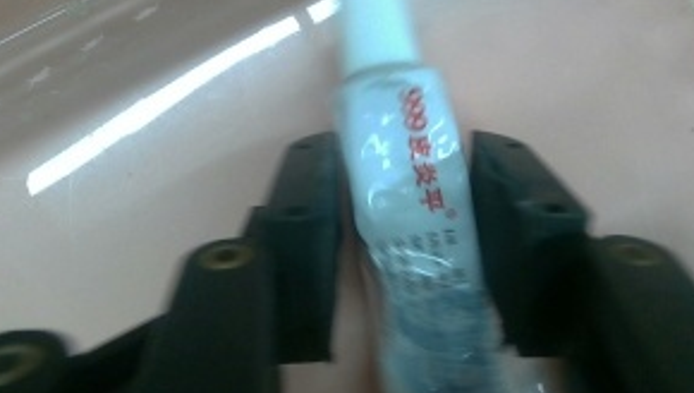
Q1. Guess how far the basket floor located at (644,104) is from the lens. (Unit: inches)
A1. 4.3 in

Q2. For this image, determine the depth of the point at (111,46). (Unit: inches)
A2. 4.3 in

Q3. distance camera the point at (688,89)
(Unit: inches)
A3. 4.3 in

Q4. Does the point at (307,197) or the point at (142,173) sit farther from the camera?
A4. The point at (142,173)

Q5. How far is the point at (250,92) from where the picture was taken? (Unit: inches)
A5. 4.3 in

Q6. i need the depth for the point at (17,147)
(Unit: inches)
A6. 4.3 in

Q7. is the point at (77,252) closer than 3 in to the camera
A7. No

